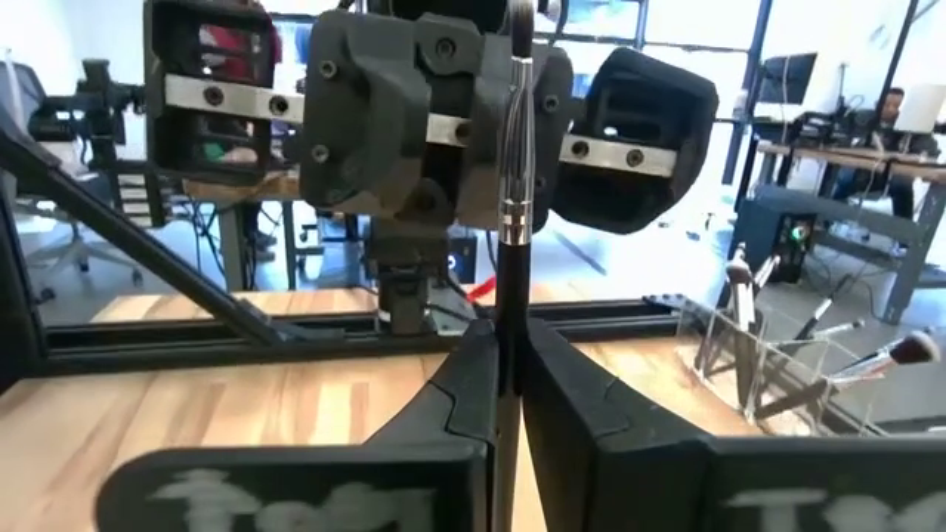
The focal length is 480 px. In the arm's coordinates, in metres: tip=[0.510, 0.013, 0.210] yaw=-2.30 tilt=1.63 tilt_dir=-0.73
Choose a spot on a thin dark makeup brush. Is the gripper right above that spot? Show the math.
Thin dark makeup brush: at (515, 176)
Where the gripper would land: (516, 342)
Error right in the image ≈ -0.002 m
Error up in the image ≈ -0.005 m, after correcting for the viewing angle (in raw pixels, the point is above the landing spot)
Image right, in the arm's axes = (cos(yaw), sin(yaw)) = (cos(-2.30), sin(-2.30)) = (-0.666, -0.746)
Image up, in the arm's axes = (-sin(yaw), cos(yaw)) = (0.746, -0.666)
Move = error right × image right + error up × image up = -0.002 × (-0.666, -0.746) + (-0.005) × (0.746, -0.666) = (-0.002, 0.005) m
New position = tip + move = (0.510, 0.013) + (-0.002, 0.005) = (0.508, 0.018) m
Distance to move = √((-0.002)² + 0.005²) = 0.005 m
Lined up (within 0.02 m)? 0.005 < 0.02, so yes
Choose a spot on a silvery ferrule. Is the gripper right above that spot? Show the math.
Silvery ferrule: at (515, 222)
Where the gripper would land: (516, 342)
Error right in the image ≈ -0.002 m
Error up in the image ≈ -0.004 m
Image right, in the arm's axes = (cos(yaw), sin(yaw)) = (cos(-2.30), sin(-2.30)) = (-0.666, -0.746)
Image up, in the arm's axes = (-sin(yaw), cos(yaw)) = (0.746, -0.666)
Move = error right × image right + error up × image up = -0.002 × (-0.666, -0.746) + (-0.004) × (0.746, -0.666) = (-0.002, 0.004) m
New position = tip + move = (0.510, 0.013) + (-0.002, 0.004) = (0.508, 0.017) m
Distance to move = √((-0.002)² + 0.004²) = 0.004 m
Lined up (within 0.02 m)? 0.004 < 0.02, so yes
